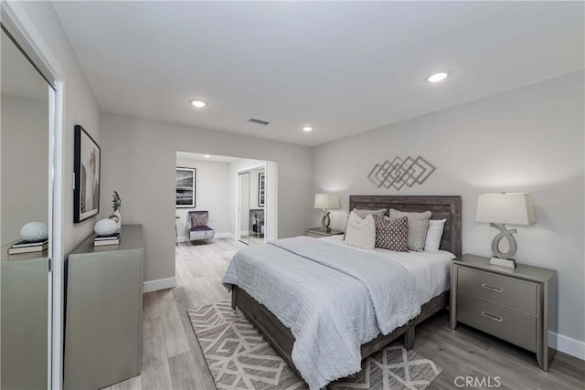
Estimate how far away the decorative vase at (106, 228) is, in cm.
195.7
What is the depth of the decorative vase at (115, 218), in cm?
273.4
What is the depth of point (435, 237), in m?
2.766
